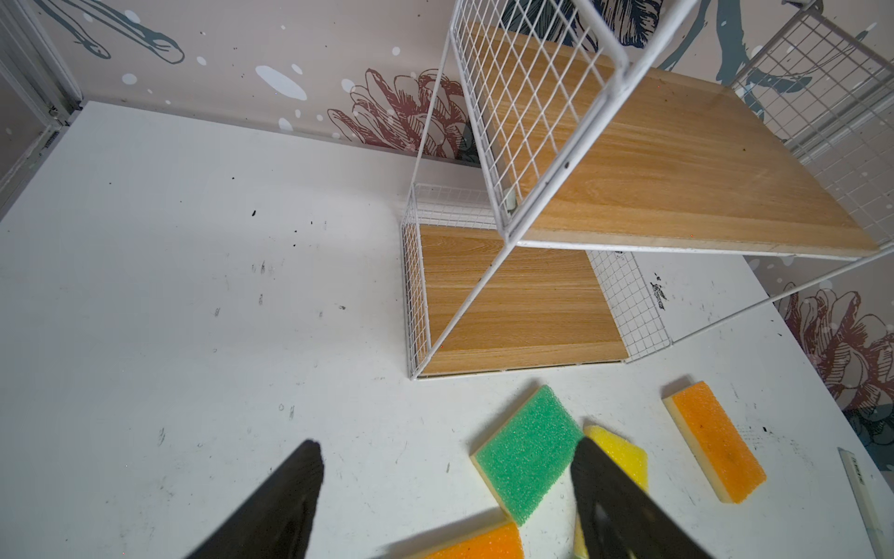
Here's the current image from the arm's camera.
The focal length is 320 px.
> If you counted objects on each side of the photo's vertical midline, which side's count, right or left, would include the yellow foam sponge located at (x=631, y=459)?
Right
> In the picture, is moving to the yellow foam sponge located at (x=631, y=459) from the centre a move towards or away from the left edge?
Away from
